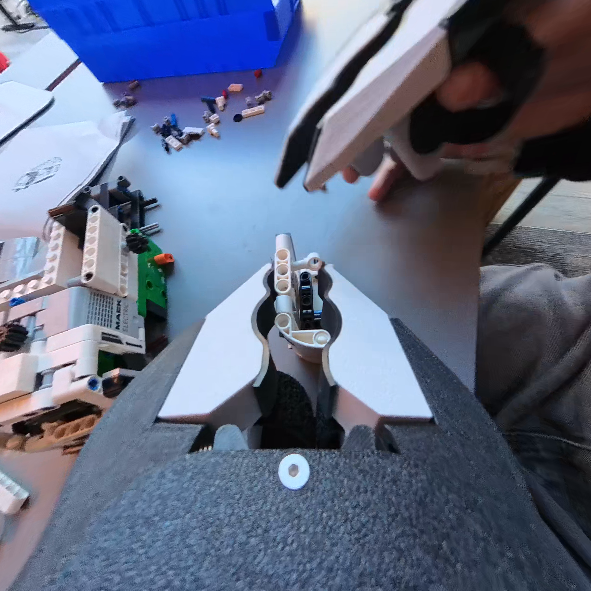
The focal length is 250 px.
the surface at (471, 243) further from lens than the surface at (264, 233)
No
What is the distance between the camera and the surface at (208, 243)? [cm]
21.2 centimeters
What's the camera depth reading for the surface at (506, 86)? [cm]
10.4 centimeters
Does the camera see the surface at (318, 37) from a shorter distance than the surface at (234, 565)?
No
